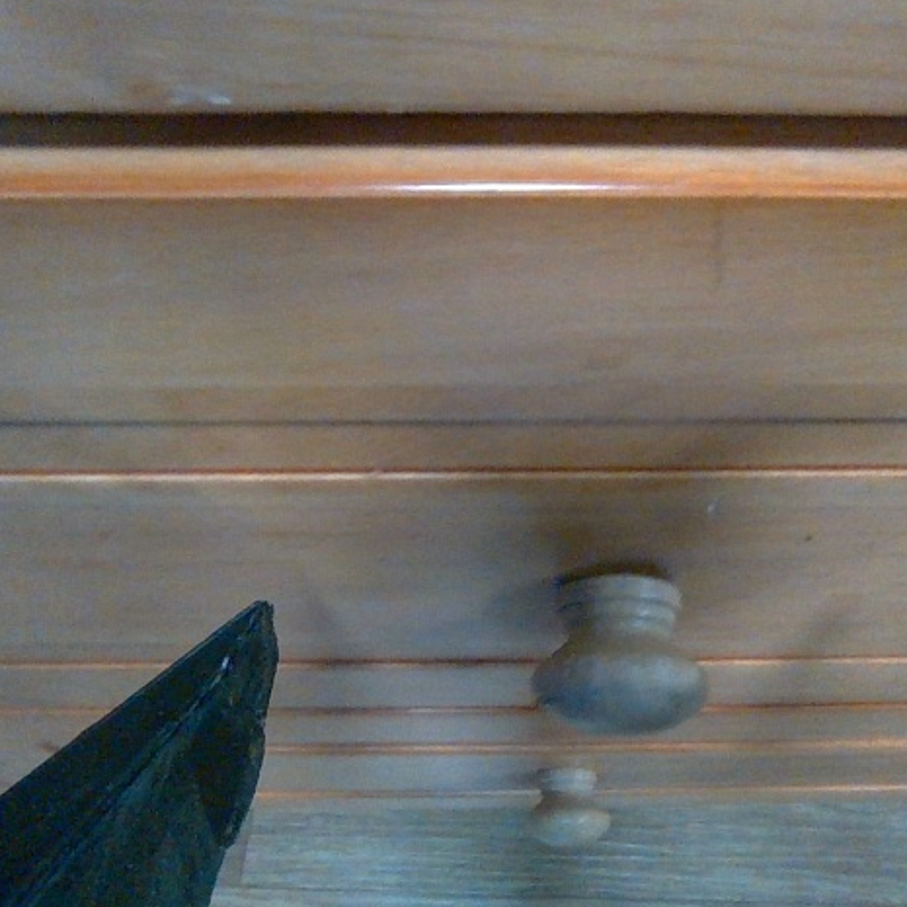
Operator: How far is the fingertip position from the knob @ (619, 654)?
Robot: 7mm
